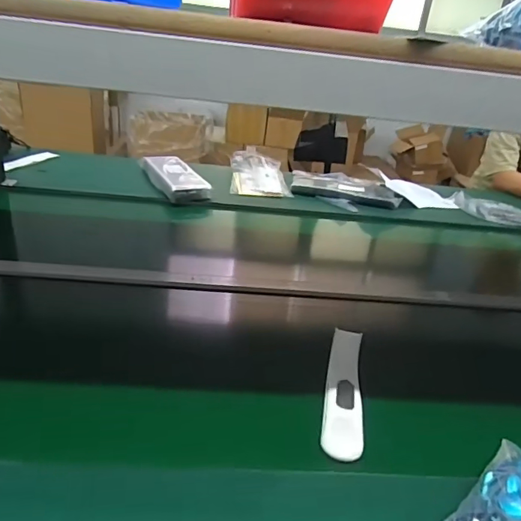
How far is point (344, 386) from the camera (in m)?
0.596
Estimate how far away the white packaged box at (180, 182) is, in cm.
133.9
